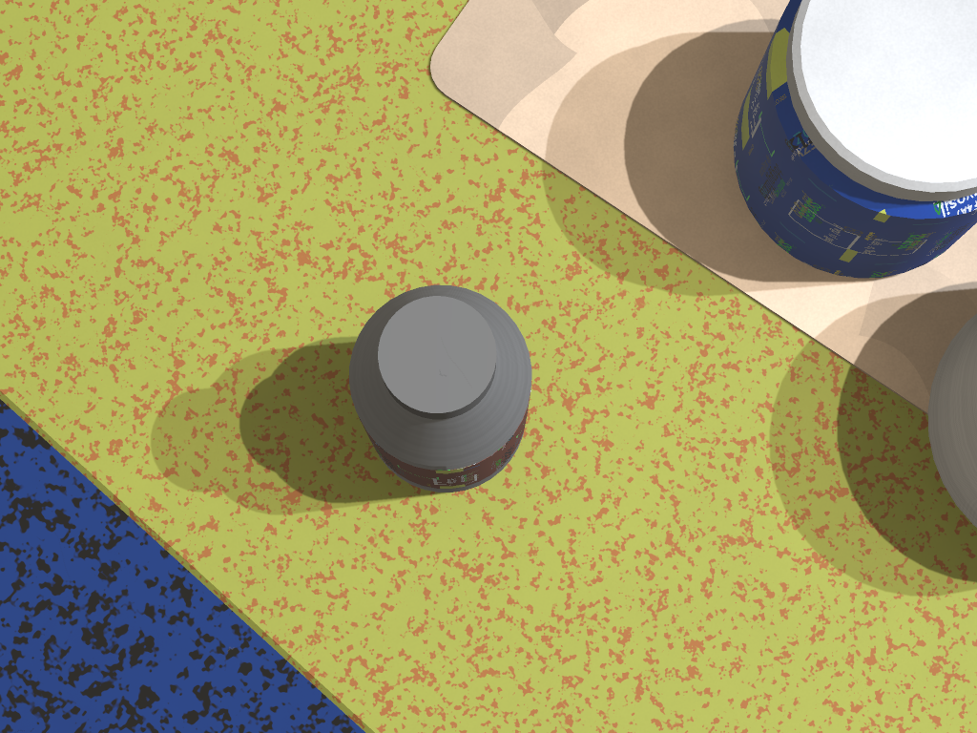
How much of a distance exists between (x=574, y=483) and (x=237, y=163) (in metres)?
0.15

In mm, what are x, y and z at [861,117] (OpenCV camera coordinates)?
(97, -65, 546)

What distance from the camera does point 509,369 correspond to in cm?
55.3

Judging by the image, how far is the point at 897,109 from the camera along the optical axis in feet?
1.79

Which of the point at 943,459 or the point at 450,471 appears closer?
the point at 450,471

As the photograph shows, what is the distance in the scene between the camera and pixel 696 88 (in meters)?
0.66

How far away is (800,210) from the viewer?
60.0 cm

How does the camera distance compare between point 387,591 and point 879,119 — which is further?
point 387,591

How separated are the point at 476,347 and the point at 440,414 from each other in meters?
0.02

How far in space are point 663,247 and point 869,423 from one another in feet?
0.28

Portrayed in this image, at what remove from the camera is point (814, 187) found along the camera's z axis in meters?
0.57

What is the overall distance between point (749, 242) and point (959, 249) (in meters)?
0.07

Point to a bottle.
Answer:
(442, 387)

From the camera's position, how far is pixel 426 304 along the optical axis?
0.53 meters

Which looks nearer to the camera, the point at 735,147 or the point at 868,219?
the point at 868,219

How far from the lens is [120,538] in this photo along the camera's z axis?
1248 mm

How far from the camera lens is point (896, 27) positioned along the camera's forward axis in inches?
21.62

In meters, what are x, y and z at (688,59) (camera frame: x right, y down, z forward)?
(0.063, -0.097, 0.664)
